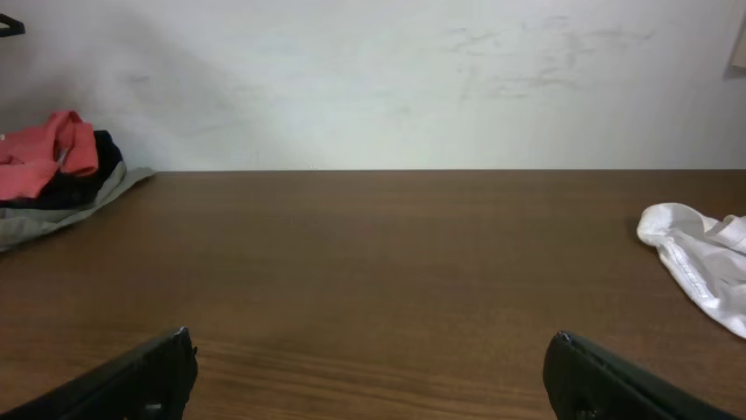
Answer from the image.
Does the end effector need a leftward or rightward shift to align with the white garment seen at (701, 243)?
Right
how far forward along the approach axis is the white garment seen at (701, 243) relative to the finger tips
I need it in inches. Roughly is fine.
10 in
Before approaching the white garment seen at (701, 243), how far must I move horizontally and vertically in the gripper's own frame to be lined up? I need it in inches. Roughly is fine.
13 in to the right / 4 in down
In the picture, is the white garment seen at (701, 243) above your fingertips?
Yes
